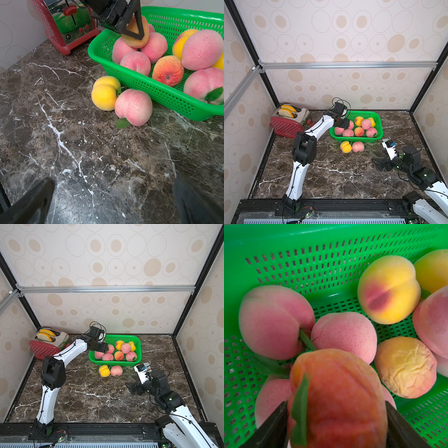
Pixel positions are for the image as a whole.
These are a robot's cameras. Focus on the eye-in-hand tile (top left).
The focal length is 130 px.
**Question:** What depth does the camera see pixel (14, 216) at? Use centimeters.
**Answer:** The depth is 6.2 centimeters.

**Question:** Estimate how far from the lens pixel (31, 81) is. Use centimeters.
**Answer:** Maybe 49.3 centimeters.

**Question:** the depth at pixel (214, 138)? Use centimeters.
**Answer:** About 25.7 centimeters.

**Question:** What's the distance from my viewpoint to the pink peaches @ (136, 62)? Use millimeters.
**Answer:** Approximately 310 millimeters.

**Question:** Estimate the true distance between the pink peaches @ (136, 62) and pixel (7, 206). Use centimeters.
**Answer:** I get 42.0 centimeters.

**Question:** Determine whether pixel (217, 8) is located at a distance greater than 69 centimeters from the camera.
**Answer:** no

